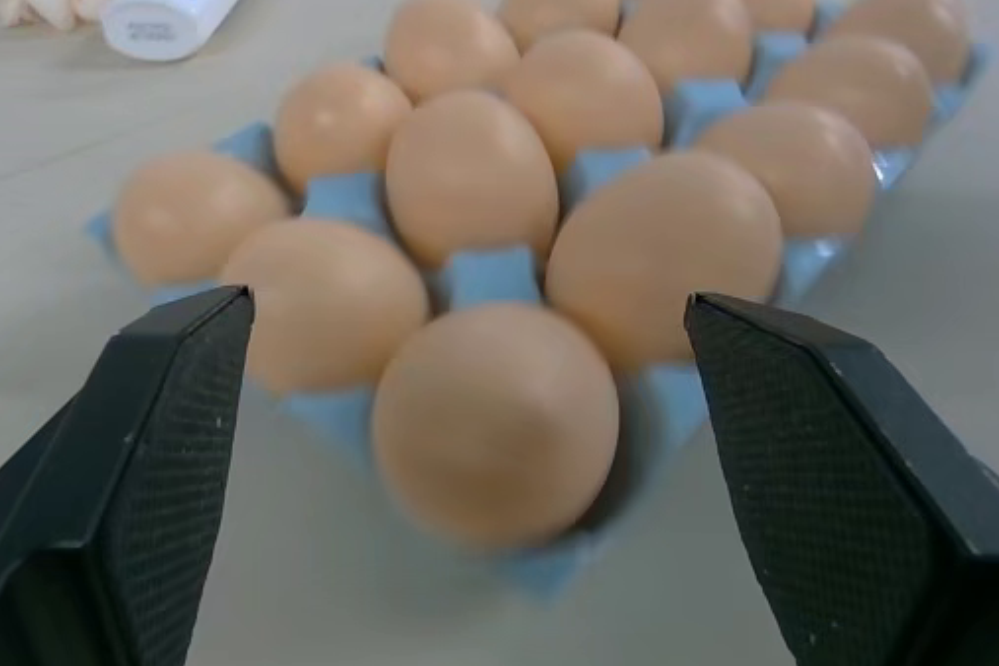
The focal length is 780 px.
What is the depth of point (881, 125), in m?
0.19
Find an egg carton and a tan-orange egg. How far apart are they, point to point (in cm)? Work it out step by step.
Egg carton: pixel (661, 400), depth ≈ 12.9 cm
Tan-orange egg: pixel (499, 400), depth ≈ 11.9 cm
Difference across the image ≈ 2.8 cm
Depth difference = 12.9 - 11.9 = 1.0 cm
Total distance = sqrt(difference across the image^2 + depth difference^2) = sqrt(2.8^2 + 1.0^2) = 3.0 cm
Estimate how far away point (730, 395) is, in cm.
9.4
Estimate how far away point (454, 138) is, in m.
0.17
